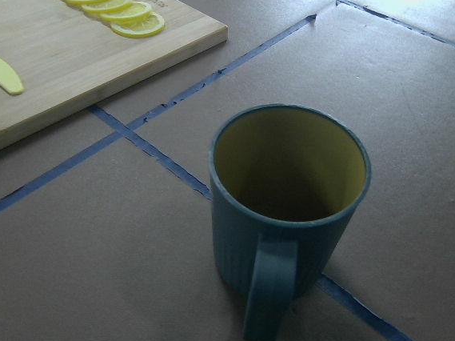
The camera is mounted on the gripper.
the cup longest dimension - 0.119 m
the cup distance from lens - 0.245 m
